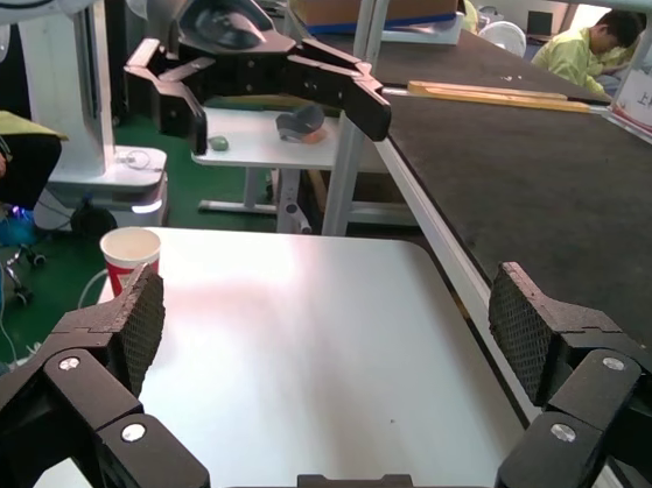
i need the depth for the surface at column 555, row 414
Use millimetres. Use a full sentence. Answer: Measured from the camera, the surface at column 555, row 414 is 86 millimetres away.
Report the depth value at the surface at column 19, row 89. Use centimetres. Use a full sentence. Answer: The z-distance from the camera to the surface at column 19, row 89 is 220.9 centimetres.
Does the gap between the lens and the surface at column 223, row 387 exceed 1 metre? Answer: nope
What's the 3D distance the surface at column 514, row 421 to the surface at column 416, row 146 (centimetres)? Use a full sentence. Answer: Going straight from the surface at column 514, row 421 to the surface at column 416, row 146 covers 46.7 centimetres.
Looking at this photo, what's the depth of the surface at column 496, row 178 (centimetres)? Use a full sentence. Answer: From the viewpoint of this photo, the surface at column 496, row 178 is 80.7 centimetres away.
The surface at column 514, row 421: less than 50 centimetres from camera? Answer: nope
